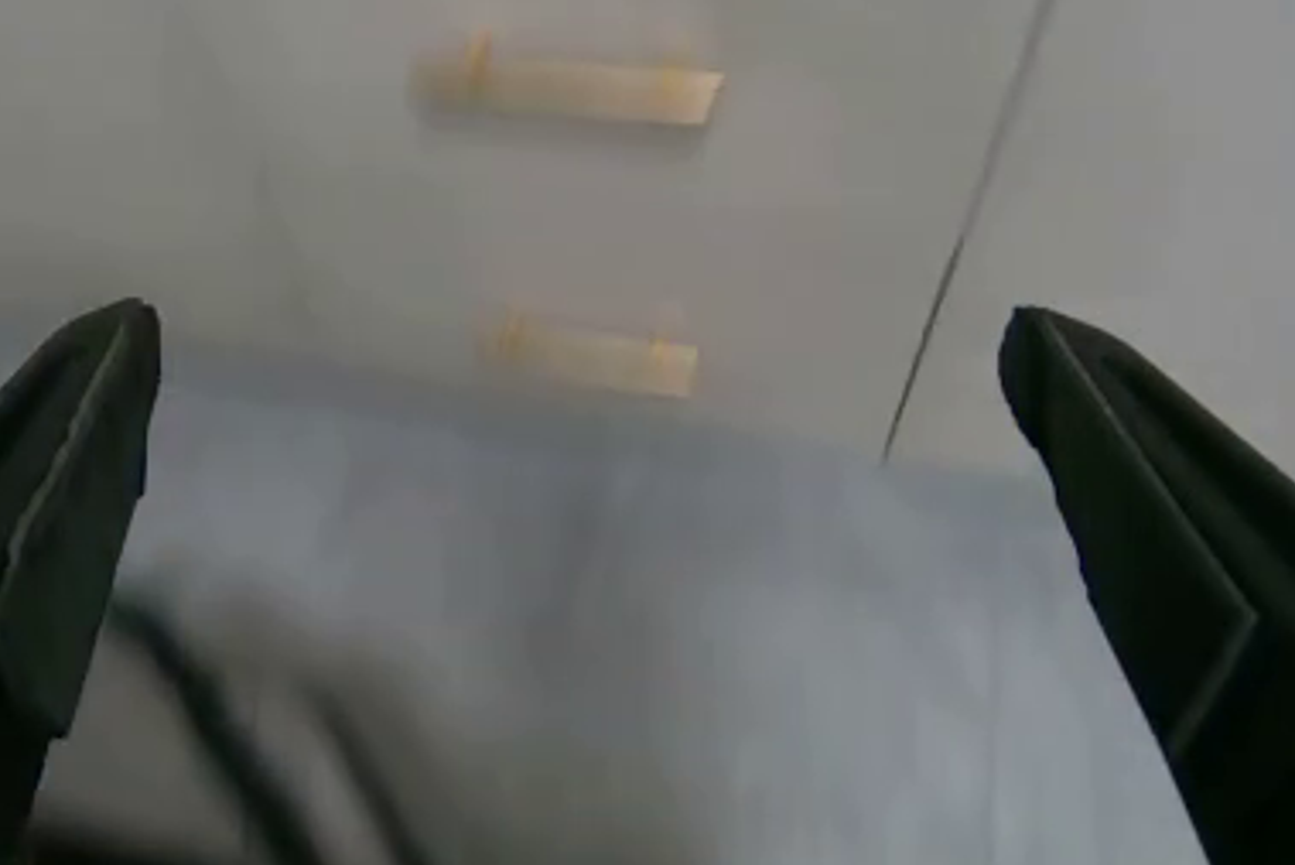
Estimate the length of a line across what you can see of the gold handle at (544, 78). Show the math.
Physical size ≈ 14.3 cm
Edge pixels: (418, 66), (710, 96)
Size in the image = √((710 − 418)² + (96 − 66)²) = 294 px
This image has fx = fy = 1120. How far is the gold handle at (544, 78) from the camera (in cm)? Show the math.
Distance = focal length × physical size / size in the image = 1120 × 14.3 / 294 = 54.5 cm
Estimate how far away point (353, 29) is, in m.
0.536
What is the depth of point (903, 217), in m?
0.559
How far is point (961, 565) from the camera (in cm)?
78.7
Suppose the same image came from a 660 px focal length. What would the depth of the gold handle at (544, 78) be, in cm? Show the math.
Distance = focal length × physical size / size in the image = 660 × 14.3 / 294 = 32.1 cm
